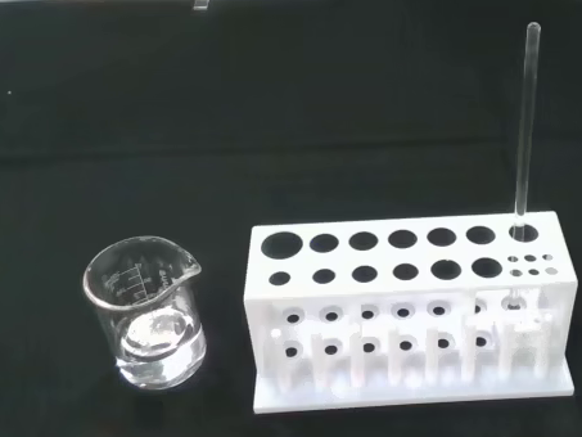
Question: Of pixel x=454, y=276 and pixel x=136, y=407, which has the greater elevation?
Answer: Pixel x=454, y=276

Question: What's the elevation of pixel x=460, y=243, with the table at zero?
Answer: 90 millimetres

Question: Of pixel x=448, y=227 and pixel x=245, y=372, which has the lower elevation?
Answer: Pixel x=245, y=372

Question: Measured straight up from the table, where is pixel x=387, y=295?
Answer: 84 millimetres

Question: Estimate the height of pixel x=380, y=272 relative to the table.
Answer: 88 millimetres

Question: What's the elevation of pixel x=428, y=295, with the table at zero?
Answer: 82 millimetres

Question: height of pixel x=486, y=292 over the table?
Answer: 83 millimetres

